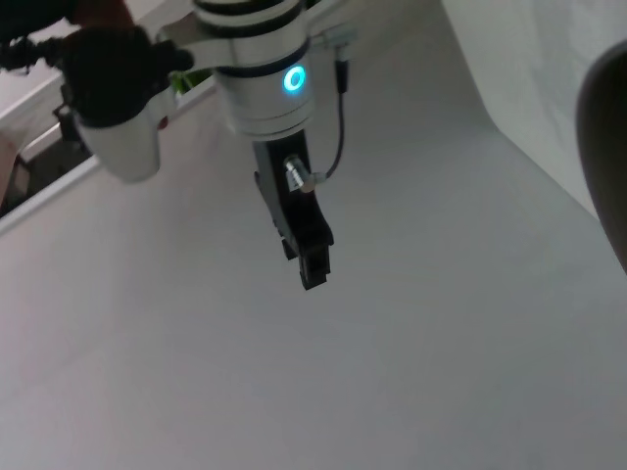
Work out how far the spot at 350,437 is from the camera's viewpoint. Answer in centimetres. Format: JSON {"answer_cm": 55.5}
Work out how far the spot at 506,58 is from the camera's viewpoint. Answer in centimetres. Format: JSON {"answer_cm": 53.8}
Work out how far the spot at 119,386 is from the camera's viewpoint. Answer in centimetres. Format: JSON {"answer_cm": 68.5}
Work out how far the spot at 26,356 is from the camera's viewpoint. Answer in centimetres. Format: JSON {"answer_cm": 76.4}
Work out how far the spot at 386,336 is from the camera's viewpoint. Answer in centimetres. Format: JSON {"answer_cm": 60.5}
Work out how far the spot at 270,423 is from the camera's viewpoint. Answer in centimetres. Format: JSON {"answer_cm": 59.3}
